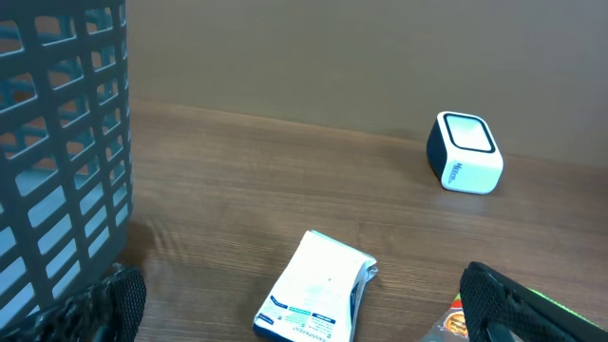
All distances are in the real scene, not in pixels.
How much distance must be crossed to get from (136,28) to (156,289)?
492mm

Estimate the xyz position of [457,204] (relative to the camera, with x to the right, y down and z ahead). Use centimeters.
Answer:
(22.3, 4.8, 45.0)

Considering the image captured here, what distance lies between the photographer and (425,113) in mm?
596

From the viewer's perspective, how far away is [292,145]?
0.538m

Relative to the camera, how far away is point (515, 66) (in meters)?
0.538

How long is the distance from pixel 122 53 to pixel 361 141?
1.435 ft

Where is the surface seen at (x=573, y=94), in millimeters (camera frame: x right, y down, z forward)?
(488, -141, 555)

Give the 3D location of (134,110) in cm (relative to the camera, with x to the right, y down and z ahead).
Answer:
(-32.0, -11.5, 57.5)

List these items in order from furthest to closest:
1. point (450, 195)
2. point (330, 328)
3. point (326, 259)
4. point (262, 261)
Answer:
1. point (450, 195)
2. point (262, 261)
3. point (326, 259)
4. point (330, 328)

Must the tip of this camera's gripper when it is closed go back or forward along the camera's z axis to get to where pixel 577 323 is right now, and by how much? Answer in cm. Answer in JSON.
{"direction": "back", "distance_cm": 3.2}

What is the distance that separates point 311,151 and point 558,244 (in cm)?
37.2

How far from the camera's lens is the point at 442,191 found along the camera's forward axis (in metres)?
0.477

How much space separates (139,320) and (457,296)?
1.014 ft

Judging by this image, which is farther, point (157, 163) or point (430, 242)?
point (157, 163)

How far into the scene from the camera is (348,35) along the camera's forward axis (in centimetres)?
53.3

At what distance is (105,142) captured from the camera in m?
0.224

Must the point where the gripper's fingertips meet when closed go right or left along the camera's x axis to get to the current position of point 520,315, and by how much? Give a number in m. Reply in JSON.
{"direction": "right", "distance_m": 0.050}

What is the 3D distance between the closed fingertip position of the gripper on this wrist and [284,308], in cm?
17.5

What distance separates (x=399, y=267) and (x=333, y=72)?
0.374 m

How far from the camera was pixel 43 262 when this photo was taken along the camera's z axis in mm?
182

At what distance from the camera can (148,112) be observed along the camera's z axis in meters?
0.579

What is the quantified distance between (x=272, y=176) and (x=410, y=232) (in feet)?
0.672

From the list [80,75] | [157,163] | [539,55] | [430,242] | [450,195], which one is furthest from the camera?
[539,55]

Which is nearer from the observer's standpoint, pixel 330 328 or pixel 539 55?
pixel 330 328

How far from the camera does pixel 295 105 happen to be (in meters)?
0.609

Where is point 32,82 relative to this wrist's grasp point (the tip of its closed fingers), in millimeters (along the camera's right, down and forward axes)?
(-131, -77, 53)
